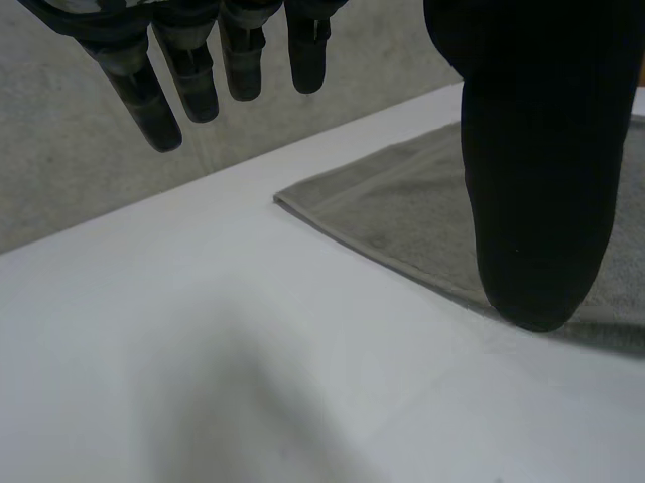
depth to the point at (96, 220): 586 mm
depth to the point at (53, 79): 513 mm
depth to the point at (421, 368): 249 mm
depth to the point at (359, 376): 253 mm
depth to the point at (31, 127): 518 mm
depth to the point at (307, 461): 212 mm
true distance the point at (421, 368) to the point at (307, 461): 88 mm
